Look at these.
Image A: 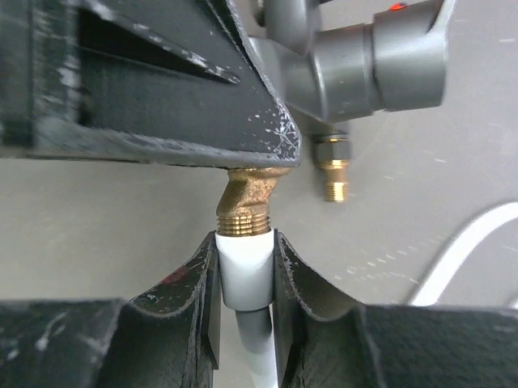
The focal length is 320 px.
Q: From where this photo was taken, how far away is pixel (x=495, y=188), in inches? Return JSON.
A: {"estimate_in": 14.7}
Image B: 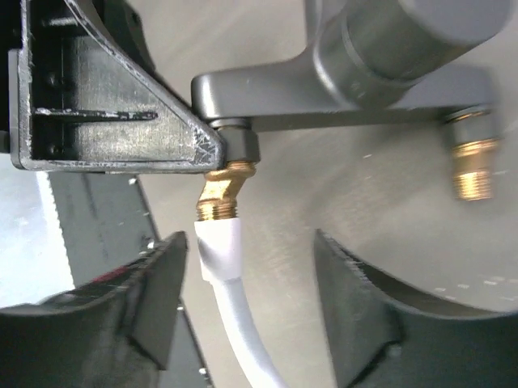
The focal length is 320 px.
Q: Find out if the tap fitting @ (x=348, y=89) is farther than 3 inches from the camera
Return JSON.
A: {"estimate": true}
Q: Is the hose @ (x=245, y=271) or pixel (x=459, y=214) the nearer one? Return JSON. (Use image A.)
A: {"estimate": "hose @ (x=245, y=271)"}
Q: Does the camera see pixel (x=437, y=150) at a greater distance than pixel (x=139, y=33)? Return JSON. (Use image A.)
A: {"estimate": true}
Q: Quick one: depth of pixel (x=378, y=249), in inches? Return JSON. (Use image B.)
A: {"estimate_in": 8.3}
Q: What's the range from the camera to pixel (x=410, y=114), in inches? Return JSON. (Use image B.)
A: {"estimate_in": 6.7}
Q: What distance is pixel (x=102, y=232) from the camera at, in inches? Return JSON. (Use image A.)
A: {"estimate_in": 7.7}
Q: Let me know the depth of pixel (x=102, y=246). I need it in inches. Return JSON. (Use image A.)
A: {"estimate_in": 7.7}
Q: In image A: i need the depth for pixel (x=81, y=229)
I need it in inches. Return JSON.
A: {"estimate_in": 7.6}
